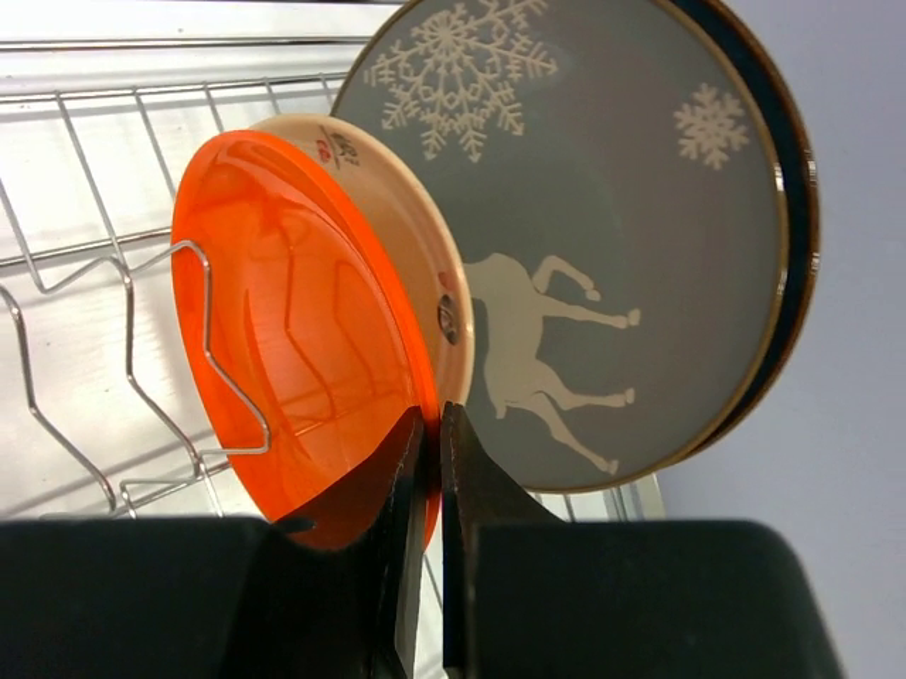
Reading the photo left to right like a line of English text, do you come to the bright orange-red plate @ (299,355) before or after the photo's centre?
(1) before (2) after

1

After a horizontal flip of this frame, like a selfie preview, where would the larger dark-rimmed plate @ (806,241) appear: left or right?
(1) right (2) left

2

